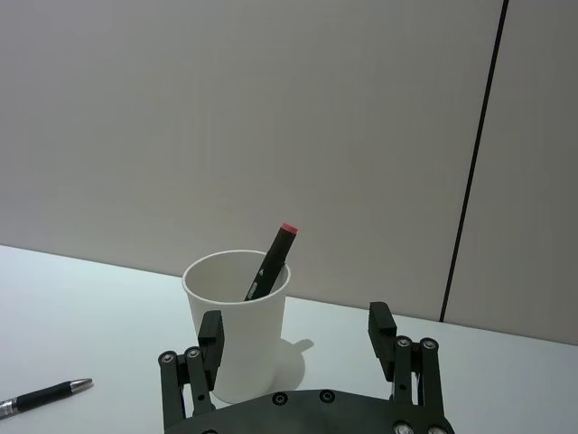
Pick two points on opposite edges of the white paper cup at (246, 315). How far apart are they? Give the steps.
Actual size ≈ 12.6 cm
Endpoints: (228, 250), (267, 389)
Apparent size = √((267 - 228)² + (389 - 250)²) = 144 px
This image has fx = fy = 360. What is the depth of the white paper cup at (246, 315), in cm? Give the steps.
Depth = focal length × actual size / apparent size = 360 × 12.6 / 144 = 31.5 cm
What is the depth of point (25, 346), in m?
0.368
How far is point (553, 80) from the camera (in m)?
0.304
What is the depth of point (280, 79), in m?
0.369
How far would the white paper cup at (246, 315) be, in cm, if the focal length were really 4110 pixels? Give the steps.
Depth = focal length × actual size / apparent size = 4110 × 12.6 / 144 = 359.6 cm
